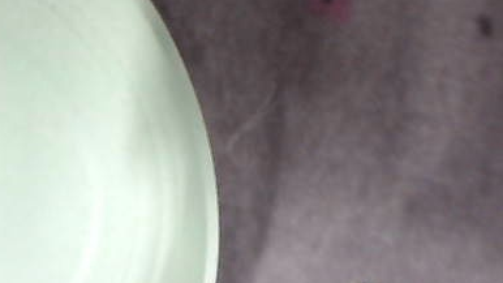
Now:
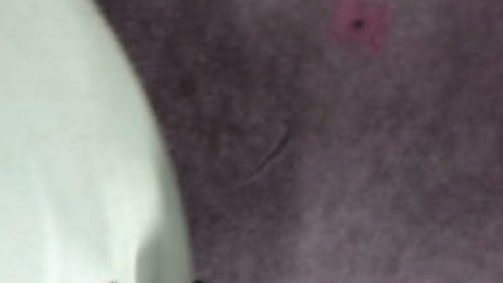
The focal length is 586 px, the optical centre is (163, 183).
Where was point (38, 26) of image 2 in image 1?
[80, 12]
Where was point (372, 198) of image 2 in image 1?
[344, 137]
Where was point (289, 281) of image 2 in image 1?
[282, 211]
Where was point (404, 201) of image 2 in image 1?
[369, 138]
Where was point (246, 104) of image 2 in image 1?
[244, 67]
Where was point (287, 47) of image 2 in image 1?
[274, 20]
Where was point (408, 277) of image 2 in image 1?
[375, 200]
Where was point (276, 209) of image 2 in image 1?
[270, 151]
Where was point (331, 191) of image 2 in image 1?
[312, 133]
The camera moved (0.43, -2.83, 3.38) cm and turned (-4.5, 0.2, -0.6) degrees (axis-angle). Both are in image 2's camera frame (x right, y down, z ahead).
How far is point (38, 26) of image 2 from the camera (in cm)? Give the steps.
Same point in image 1: (80, 12)
Lens distortion: small
With the camera's turn undone = (80, 12) rotated by (4.5, -0.2, 0.6) degrees = (78, -40)
Shift in y = -40 - 26 = -66 px
Pixels from centre = -40 - 183 = -223 px
Depth = (focal length * move down - pixels from centre * move ahead) / shift = (586 * (-2.83) - (-223) * 3.38) / (-66) = (-1658.38 - (-753.74)) / (-66) = -904.64 / (-66) = 13.7 cm
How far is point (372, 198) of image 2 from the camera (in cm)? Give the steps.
Same point in image 1: (344, 137)
Lens distortion: small
With the camera's turn undone = (344, 137) rotated by (4.5, -0.2, 0.6) degrees = (344, 92)
Shift in y = 92 - 198 = -106 px
Pixels from centre = 92 - 183 = -91 px
Depth = (focal length * move down - pixels from centre * move ahead) / shift = (586 * (-2.83) - (-91) * 3.38) / (-106) = (-1658.38 - (-307.58)) / (-106) = -1350.8 / (-106) = 12.7 cm
